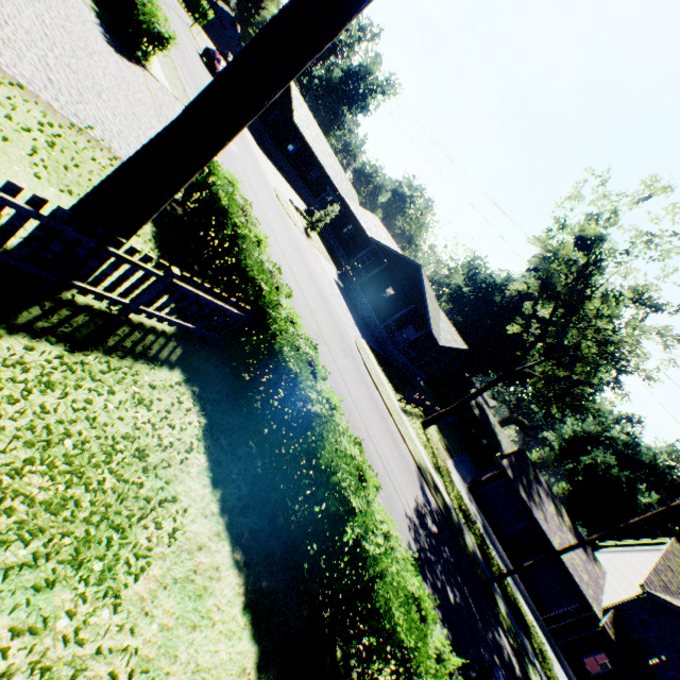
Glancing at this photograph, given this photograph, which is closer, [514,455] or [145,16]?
[145,16]

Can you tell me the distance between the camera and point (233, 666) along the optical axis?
416 centimetres

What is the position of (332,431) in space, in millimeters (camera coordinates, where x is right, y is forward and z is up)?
(-145, 6168, -1667)

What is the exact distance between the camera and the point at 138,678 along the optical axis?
3330mm

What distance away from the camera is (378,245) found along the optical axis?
3216cm

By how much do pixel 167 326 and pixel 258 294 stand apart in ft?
6.44

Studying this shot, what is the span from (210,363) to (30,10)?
10916 mm

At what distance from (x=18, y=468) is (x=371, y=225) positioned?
40742 mm

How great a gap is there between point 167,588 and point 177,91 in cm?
2190

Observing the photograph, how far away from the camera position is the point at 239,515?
18.3ft

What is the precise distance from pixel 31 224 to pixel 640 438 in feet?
237

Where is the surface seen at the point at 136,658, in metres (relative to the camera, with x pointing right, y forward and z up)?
(-2.04, 3.40, -3.18)

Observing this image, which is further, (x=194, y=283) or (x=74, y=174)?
(x=74, y=174)

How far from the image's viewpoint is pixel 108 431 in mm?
4457

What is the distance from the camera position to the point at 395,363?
106ft

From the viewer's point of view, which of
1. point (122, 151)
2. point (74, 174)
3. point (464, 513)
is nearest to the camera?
point (74, 174)

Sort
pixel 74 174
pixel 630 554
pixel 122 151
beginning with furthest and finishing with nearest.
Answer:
1. pixel 630 554
2. pixel 122 151
3. pixel 74 174

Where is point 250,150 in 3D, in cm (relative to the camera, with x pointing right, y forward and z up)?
(-754, 2855, 1592)

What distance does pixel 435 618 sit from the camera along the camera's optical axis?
5461 mm

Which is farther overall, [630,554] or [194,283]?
[630,554]

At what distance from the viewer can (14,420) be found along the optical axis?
11.9 feet

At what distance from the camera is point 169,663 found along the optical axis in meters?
3.62

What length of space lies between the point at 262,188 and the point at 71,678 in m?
25.1
